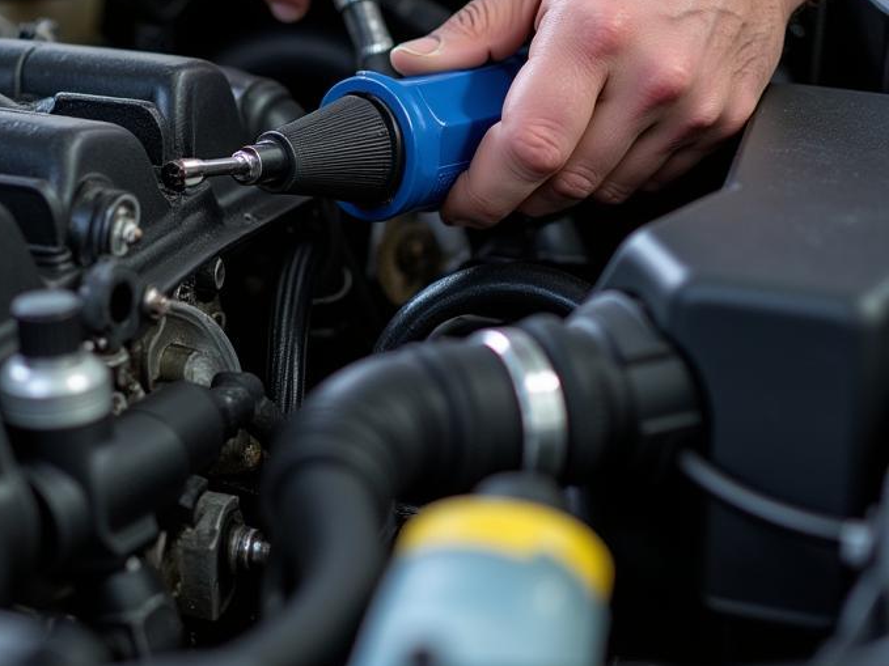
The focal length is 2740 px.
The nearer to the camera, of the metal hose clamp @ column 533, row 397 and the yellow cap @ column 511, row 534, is the yellow cap.
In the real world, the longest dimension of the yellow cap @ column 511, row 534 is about 61 millimetres.
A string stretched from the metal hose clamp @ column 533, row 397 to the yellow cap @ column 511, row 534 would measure 144 millimetres.
